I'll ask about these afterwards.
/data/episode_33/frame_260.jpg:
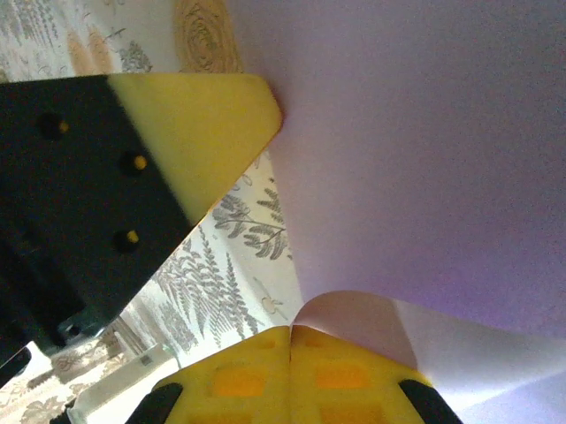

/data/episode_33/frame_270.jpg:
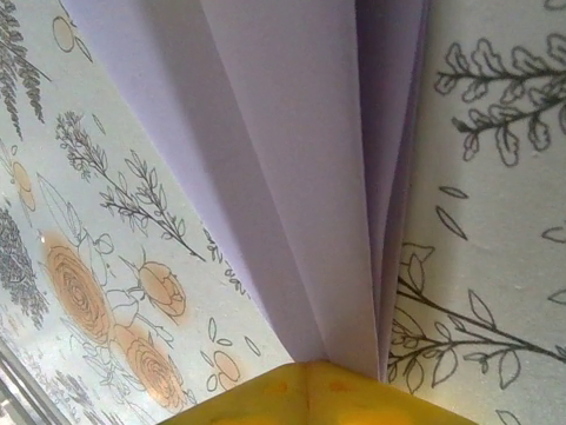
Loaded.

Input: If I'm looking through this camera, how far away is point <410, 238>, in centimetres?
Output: Maybe 6.7 centimeters.
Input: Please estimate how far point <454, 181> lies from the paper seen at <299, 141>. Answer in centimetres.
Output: Estimated: 2.4 centimeters.
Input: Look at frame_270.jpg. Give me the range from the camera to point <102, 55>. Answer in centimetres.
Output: Looks like 10.0 centimeters.
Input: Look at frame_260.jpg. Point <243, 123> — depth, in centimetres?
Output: Looks like 8.6 centimeters.
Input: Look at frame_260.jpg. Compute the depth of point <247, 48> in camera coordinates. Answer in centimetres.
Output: About 9.9 centimeters from the camera.
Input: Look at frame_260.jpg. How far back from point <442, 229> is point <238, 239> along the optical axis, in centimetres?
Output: Depth difference is 7.1 centimeters.
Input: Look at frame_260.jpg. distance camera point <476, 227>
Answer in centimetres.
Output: Its depth is about 6.9 centimeters.
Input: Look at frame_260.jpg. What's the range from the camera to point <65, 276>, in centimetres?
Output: Somewhere near 7.7 centimeters.
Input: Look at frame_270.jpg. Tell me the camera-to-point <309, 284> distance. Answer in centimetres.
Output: 8.1 centimeters from the camera.
